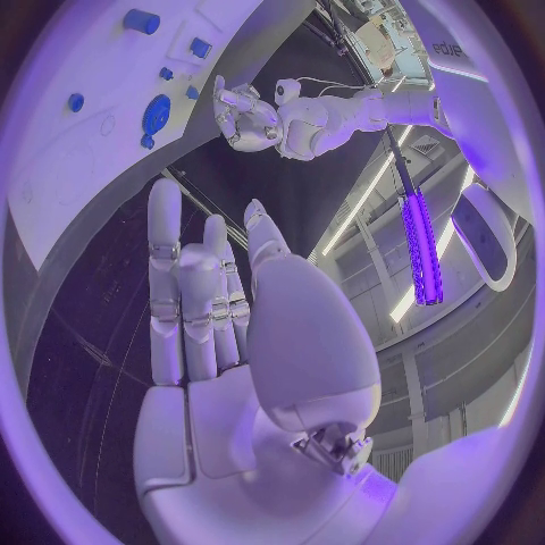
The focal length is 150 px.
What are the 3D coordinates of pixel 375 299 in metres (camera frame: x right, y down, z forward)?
(1.846, 0.377, 2.231)

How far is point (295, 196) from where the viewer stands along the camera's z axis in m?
1.257

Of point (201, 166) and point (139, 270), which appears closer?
point (139, 270)

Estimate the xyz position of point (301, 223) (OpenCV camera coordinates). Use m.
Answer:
(0.318, -0.365, 1.385)

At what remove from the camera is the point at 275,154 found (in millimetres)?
1058

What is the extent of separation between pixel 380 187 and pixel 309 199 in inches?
107.99

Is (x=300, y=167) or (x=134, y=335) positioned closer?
(x=134, y=335)

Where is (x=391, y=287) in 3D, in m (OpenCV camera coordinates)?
(1.675, 0.175, 1.675)

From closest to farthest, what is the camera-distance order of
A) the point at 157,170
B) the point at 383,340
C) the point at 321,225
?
the point at 157,170
the point at 321,225
the point at 383,340

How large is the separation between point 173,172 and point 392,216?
330.9 centimetres

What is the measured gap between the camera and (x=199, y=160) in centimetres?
92.8

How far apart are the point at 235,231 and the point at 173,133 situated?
82.1cm

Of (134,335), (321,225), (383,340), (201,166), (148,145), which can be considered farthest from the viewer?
(383,340)

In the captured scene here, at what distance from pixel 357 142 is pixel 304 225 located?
84.3 cm

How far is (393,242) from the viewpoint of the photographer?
2.190m

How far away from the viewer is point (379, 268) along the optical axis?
6.287 feet

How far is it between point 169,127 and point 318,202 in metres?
1.310

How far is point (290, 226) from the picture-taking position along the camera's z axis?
4.520 feet

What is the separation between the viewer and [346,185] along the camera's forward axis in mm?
1286

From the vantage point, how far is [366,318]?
2.244 m

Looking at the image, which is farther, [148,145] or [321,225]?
[321,225]

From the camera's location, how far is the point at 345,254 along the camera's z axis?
10.117ft

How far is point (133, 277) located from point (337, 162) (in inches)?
64.77
